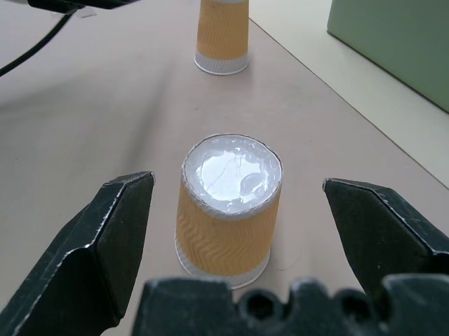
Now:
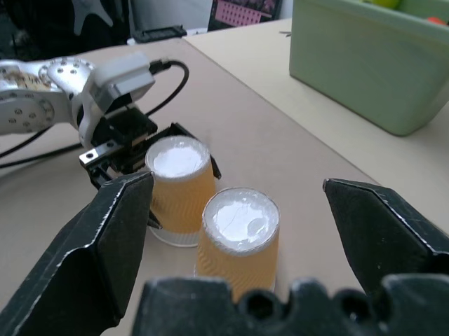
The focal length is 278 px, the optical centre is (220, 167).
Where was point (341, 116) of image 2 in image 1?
[386, 86]
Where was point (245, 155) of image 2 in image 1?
[268, 121]
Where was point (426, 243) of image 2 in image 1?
on the gripper
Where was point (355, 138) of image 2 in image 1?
[401, 114]
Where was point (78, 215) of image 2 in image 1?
on the gripper
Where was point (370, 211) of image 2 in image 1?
on the gripper
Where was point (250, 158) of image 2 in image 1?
[274, 126]
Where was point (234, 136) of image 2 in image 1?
[257, 98]
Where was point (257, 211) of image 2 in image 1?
moved
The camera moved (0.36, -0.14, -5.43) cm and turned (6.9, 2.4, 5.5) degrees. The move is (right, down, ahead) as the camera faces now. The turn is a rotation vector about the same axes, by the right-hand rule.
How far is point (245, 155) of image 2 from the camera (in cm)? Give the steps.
Same point in image 1: (268, 121)
Lens distortion: small
Corrected for the turn = (268, 121) rotated by (-6.9, -2.4, -5.5) degrees = (253, 151)
Parallax in x = 253 - 245 = 8 px, too small to triangulate
Estimated depth ~ 36.5 cm
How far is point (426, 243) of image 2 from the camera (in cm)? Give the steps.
Same point in image 1: it moves with the camera, so can't triangulate
Estimated depth ~ 5.8 cm
